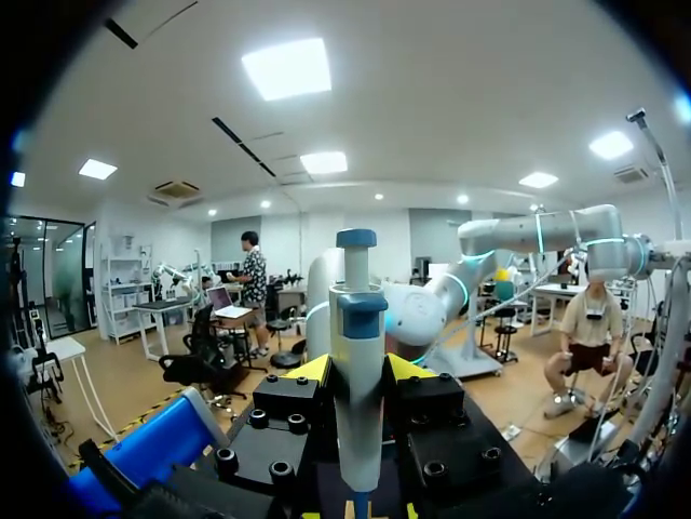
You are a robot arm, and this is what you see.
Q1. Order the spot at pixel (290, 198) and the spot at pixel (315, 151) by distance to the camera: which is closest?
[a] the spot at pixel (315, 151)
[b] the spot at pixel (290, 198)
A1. [a] the spot at pixel (315, 151)

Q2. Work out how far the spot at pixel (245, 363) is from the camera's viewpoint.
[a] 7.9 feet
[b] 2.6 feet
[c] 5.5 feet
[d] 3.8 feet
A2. [a] 7.9 feet

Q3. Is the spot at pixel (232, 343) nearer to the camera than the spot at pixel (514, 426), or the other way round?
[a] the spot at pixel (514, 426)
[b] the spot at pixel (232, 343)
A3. [a] the spot at pixel (514, 426)

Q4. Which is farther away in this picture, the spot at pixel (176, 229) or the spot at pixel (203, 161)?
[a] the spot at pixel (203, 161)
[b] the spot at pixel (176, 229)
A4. [b] the spot at pixel (176, 229)

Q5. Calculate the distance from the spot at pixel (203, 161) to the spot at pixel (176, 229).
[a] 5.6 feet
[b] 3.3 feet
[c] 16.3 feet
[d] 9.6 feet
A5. [d] 9.6 feet

